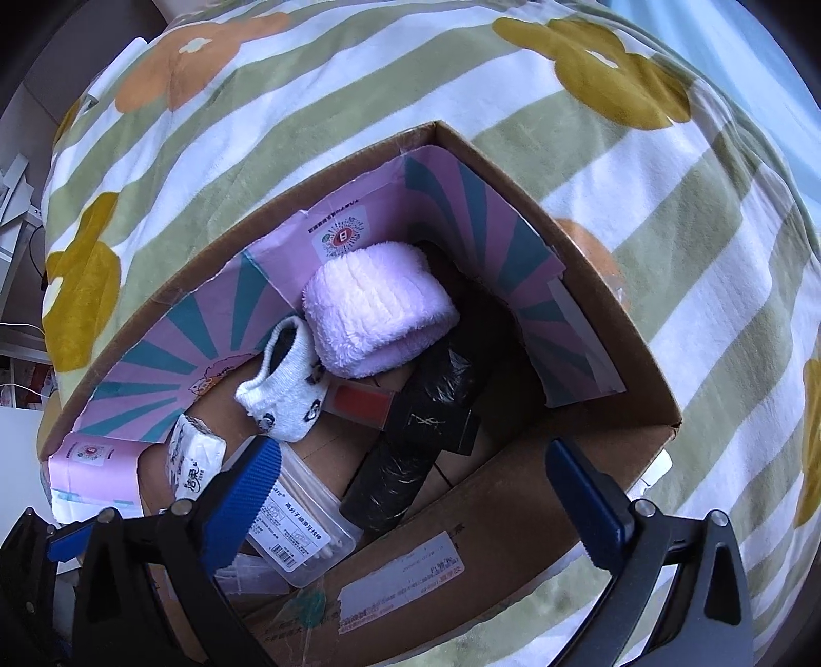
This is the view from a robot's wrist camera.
(1) Where the white sock is the reference, is the box at 494,506 right or left of it in the photo?
[A] right
[B] left
Solution: A
(2) To reach the pink towel roll in this image, which way should the box at 494,506 go vertically?
[A] down
[B] up
Solution: B
(3) Based on the photo, is the pink towel roll narrow enough to grip with fingers that open to 6 inches?
[A] No
[B] Yes
Solution: B
(4) In the frame, which way do you look from the box at 494,506 to find the white sock: down or up?
[A] up
[B] down
Solution: A
